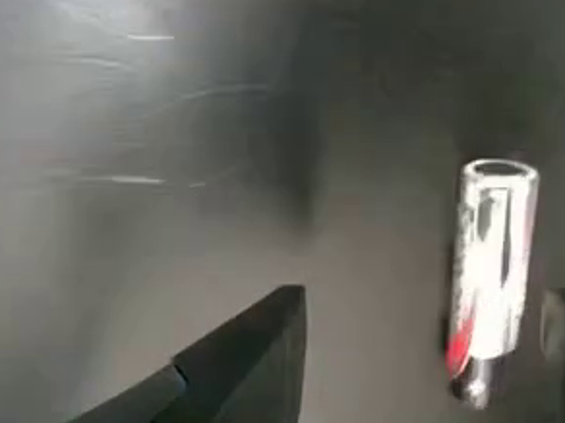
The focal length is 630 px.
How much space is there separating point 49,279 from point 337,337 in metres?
0.07

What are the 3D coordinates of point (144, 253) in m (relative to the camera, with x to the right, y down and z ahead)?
(-0.030, 0.009, 0.142)

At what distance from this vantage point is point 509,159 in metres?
0.13

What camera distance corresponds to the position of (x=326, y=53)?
0.12m

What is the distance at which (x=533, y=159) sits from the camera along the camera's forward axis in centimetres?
13.0

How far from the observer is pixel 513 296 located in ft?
0.42

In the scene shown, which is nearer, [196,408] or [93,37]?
[196,408]

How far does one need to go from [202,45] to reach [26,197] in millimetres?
49

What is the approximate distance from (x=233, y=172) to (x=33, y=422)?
83 mm

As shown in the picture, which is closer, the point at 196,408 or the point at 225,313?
the point at 196,408

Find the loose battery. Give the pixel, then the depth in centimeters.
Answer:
(488,275), 12.7 centimeters

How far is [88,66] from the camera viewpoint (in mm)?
125

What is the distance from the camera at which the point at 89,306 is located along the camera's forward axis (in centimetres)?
14.8

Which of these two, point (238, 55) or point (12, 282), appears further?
point (12, 282)

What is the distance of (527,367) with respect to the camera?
15.2 centimetres

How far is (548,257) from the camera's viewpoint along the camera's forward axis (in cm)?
14.0

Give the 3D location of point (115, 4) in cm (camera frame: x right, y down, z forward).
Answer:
(-3.0, -3.8, 12.0)

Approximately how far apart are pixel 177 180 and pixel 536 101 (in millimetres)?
77
